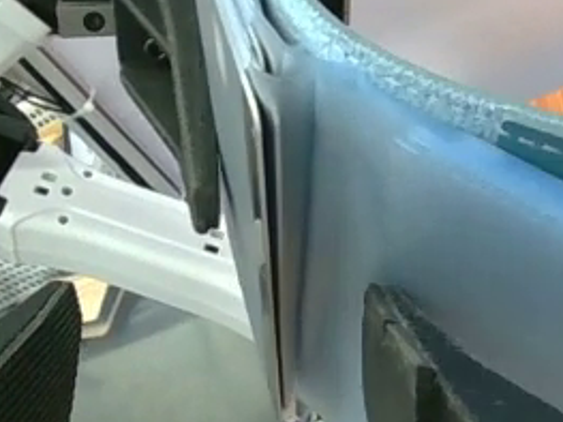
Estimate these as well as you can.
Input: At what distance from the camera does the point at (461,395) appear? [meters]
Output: Roughly 0.095 meters.
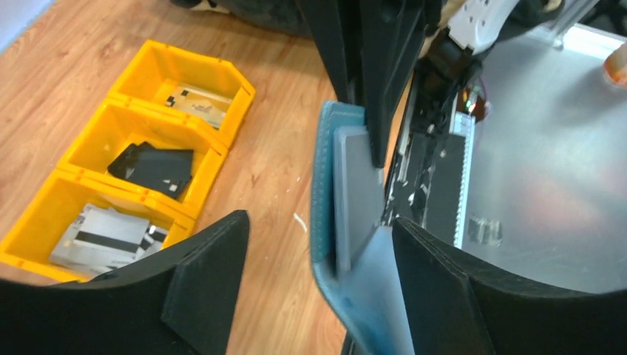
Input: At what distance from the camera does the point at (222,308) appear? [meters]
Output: Roughly 0.120 meters.
